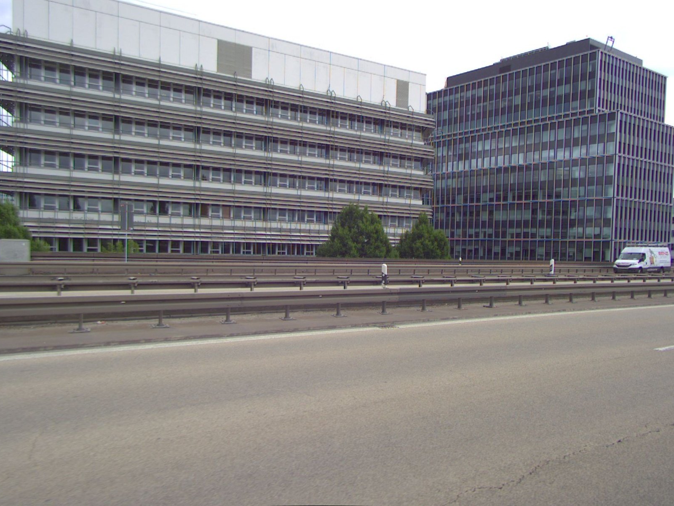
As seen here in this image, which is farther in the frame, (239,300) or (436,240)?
(436,240)

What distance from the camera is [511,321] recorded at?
32.0 ft

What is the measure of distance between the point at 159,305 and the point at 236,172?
5473 centimetres

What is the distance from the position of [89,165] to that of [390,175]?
37133 millimetres

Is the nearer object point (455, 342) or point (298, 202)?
point (455, 342)

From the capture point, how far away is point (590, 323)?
979 cm

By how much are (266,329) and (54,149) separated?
150 feet

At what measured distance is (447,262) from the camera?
31285mm

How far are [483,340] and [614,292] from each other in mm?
12655

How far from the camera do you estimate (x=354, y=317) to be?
9.25 m

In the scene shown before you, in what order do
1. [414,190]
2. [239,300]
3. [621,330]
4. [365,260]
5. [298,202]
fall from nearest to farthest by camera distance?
1. [239,300]
2. [621,330]
3. [365,260]
4. [298,202]
5. [414,190]

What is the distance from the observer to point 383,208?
2300 inches

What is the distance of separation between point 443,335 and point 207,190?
44203 mm

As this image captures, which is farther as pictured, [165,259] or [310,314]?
[165,259]

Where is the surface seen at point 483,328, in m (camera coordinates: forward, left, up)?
(8.81, -3.08, -1.52)

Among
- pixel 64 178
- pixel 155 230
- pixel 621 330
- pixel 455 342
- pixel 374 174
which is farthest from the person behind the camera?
pixel 374 174

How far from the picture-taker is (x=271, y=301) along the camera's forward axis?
863 centimetres

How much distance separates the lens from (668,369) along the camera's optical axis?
19.4 ft

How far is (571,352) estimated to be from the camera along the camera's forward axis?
6744mm

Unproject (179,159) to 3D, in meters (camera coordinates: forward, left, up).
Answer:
(46.29, 17.78, 10.14)

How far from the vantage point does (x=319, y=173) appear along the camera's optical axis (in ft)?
177

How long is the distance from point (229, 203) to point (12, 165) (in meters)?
21.9

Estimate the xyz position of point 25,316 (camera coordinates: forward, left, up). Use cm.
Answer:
(729, 563, -110)
